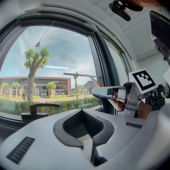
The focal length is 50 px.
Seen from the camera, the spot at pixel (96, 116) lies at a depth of 7.3 centimeters.
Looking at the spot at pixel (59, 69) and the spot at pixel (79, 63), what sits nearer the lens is the spot at pixel (59, 69).
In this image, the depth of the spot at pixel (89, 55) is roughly 40.6 centimeters.
